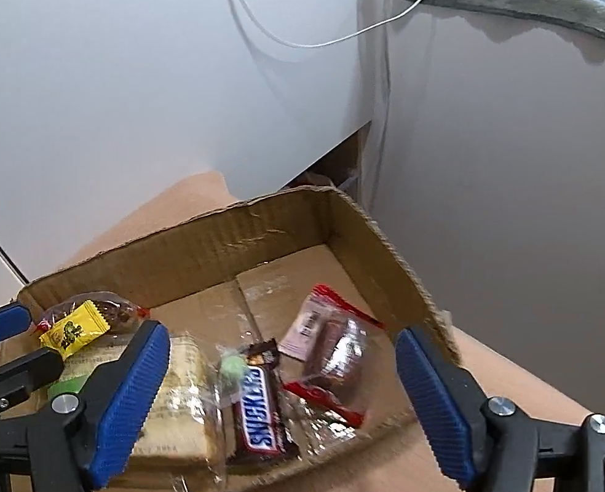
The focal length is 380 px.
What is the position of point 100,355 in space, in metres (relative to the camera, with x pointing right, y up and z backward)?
(-0.123, -0.069, -0.203)

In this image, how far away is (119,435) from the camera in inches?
2.85

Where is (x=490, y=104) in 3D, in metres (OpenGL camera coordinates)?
(0.295, 0.215, -0.508)

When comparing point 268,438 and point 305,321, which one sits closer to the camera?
point 268,438

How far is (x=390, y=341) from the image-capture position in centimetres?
24.5

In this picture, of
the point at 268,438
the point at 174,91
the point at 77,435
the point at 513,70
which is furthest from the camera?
the point at 513,70

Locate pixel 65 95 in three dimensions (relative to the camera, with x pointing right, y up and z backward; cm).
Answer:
(-20.4, 13.0, -26.4)

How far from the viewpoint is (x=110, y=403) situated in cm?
7.4

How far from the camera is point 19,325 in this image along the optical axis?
165 millimetres

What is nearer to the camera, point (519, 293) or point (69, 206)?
point (69, 206)

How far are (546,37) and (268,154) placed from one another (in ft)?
1.433

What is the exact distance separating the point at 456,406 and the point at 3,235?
1.205ft

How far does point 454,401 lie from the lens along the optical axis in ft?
0.259

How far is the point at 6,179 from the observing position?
25.3 cm

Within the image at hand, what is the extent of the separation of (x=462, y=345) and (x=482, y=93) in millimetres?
435

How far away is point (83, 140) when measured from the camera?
299mm

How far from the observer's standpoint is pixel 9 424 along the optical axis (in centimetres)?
6.3

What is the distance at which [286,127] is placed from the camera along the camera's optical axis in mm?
521

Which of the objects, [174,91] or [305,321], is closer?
[305,321]

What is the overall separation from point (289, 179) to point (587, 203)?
0.486 m

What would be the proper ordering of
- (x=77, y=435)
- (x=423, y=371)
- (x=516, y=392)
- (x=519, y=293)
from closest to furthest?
1. (x=77, y=435)
2. (x=423, y=371)
3. (x=516, y=392)
4. (x=519, y=293)

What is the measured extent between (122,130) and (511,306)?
2.472ft

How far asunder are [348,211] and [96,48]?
25.7 centimetres
